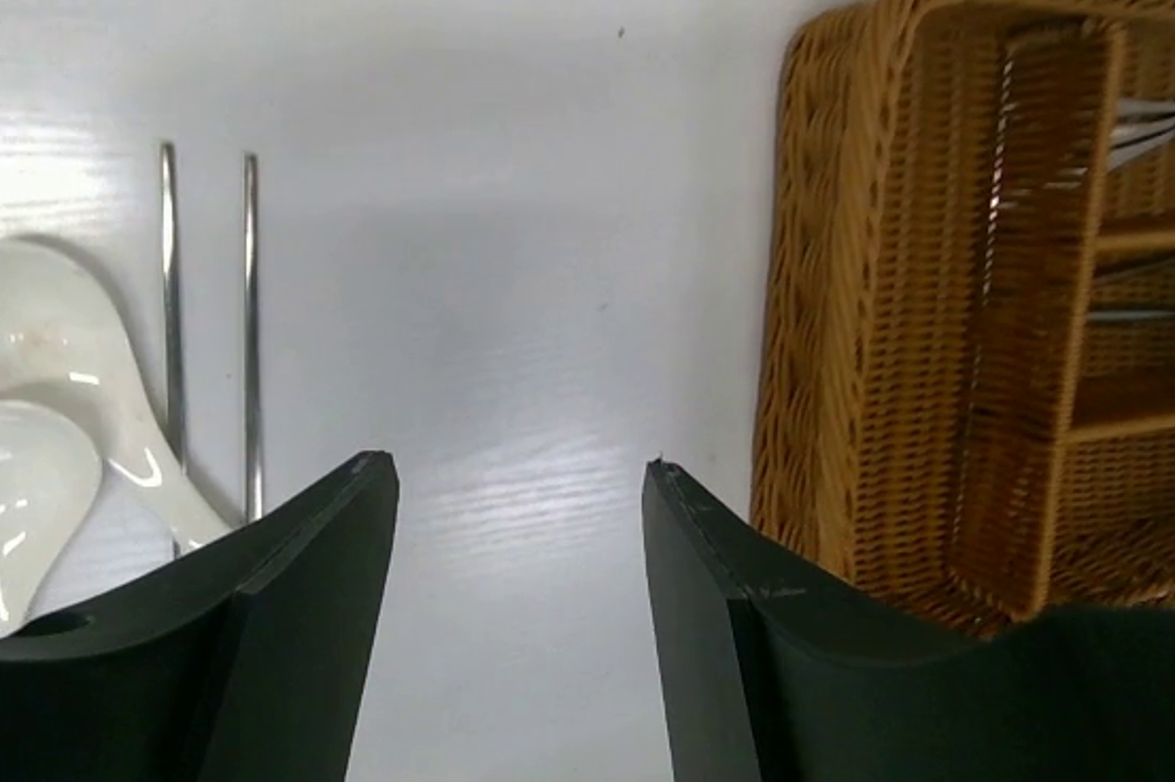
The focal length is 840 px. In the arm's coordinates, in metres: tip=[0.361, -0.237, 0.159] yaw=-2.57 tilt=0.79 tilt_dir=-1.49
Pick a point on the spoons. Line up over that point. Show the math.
Spoons: pixel (15, 417)
Spot straight below the gripper: (341, 346)
Offset right in the picture ≈ -0.094 m
Offset up in the picture ≈ -0.011 m
Picture right, in the arm's axes = (cos(yaw), sin(yaw)) = (cos(-2.57), sin(-2.57)) = (-0.841, -0.541)
Picture up, in the arm's axes = (-sin(yaw), cos(yaw)) = (0.541, -0.841)
Move = offset right × picture right + offset up × picture up = -0.094 × (-0.841, -0.541) + (-0.011) × (0.541, -0.841) = (0.073, 0.060) m
Goal = tip + move = (0.361, -0.237) + (0.073, 0.060) = (0.434, -0.177) m
Distance to move = √(0.073² + 0.060²) = 0.094 m
Lined up before moving (within 0.02 m)? 0.094 ≥ 0.02, so no
